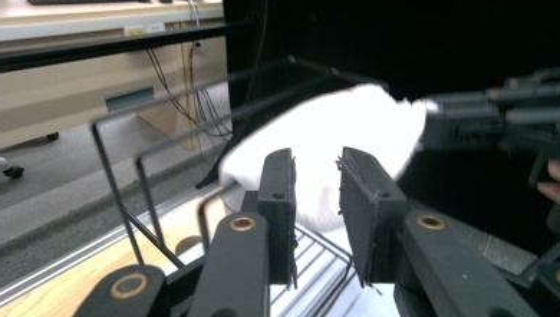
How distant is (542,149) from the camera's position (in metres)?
0.163

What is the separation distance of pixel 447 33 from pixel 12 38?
1.356 metres

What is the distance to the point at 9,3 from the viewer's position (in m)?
1.091

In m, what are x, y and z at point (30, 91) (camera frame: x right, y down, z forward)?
(-0.875, -0.237, 1.098)

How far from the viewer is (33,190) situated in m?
1.401

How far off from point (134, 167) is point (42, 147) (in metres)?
0.547

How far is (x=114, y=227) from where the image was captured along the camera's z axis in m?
1.253

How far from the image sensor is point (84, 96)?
1.230 metres

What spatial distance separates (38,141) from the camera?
1712 mm

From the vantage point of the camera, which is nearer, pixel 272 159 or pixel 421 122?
pixel 272 159

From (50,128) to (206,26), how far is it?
0.711 metres

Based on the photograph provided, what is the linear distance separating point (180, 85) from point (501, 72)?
4.269 ft

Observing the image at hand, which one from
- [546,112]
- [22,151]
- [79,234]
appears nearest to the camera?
[546,112]

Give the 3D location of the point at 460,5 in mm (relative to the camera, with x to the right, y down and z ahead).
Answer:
(542, -462, 918)

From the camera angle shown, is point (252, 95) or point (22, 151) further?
point (22, 151)

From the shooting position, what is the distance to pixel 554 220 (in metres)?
0.222

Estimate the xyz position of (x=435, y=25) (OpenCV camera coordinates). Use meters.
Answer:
(0.501, -0.429, 0.985)

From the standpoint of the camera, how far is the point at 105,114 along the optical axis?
1320 mm

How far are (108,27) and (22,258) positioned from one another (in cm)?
88.8

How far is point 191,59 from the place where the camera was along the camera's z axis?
149.4 cm

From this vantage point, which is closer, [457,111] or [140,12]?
[457,111]

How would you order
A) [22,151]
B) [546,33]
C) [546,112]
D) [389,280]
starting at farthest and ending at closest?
1. [22,151]
2. [546,33]
3. [546,112]
4. [389,280]

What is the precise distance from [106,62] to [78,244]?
0.714 meters
